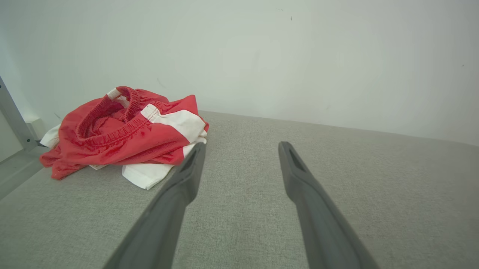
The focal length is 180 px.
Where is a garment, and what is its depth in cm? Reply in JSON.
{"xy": [127, 130], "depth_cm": 26.9}
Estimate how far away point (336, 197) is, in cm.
26.0
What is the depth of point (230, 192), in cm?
25.5
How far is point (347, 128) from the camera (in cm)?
47.4
